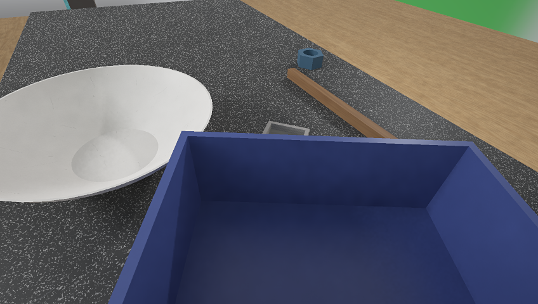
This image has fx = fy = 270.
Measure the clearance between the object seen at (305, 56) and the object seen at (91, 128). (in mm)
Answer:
about 207 mm
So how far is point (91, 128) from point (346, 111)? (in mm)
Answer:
about 290 mm
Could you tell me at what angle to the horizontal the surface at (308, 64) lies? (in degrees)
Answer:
about 90 degrees
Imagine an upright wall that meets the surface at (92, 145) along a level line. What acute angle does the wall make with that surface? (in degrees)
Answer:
about 90 degrees
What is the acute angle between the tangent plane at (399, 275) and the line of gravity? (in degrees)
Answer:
about 90 degrees
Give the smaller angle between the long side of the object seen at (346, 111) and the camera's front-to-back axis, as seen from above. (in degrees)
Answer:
about 32 degrees
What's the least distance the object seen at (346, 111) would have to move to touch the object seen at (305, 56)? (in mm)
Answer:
about 35 mm
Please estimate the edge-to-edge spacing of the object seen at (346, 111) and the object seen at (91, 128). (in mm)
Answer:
about 157 mm
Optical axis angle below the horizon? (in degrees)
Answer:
about 42 degrees
